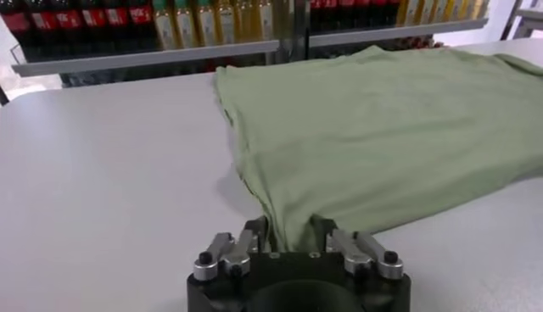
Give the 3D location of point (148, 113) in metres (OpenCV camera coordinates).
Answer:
(-0.166, -0.064, 0.377)

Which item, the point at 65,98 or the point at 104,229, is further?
the point at 65,98

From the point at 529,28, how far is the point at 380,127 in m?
1.32

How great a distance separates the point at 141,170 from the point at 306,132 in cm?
18.2

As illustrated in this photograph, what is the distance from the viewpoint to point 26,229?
23.0cm

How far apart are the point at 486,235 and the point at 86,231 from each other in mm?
321

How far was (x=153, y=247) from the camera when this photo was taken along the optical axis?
21.4 centimetres

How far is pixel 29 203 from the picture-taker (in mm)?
252

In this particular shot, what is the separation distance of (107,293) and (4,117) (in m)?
0.34

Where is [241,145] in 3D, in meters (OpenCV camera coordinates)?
(-0.033, -0.016, 0.304)

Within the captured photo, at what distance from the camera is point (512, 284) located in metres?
0.19

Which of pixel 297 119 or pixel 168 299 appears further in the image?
pixel 297 119

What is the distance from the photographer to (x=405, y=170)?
26.5 centimetres

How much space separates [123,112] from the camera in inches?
14.93

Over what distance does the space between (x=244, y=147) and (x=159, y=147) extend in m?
0.10

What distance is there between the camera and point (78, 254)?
0.21 metres

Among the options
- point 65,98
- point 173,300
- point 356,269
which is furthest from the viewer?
point 65,98

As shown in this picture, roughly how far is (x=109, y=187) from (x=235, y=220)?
0.13 metres

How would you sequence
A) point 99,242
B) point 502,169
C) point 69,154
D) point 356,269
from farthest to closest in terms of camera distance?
point 69,154 > point 502,169 > point 99,242 > point 356,269

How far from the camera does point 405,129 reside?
32.4cm

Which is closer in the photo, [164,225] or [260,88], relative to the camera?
[164,225]

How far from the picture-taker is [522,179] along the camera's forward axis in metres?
0.27

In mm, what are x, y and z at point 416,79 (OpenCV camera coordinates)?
(229, -129, 440)
